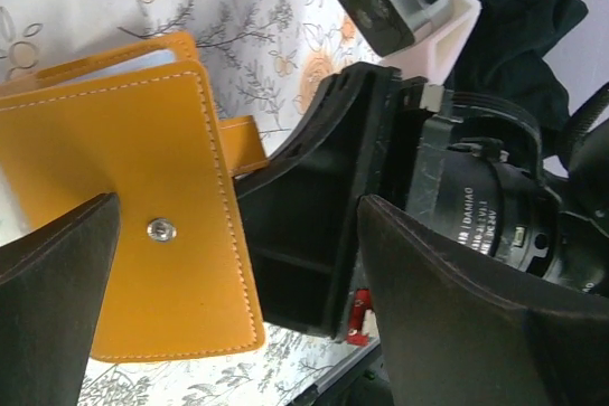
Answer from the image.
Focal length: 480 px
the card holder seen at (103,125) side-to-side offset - left by 3.9 cm
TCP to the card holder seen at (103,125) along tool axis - 1.2 cm
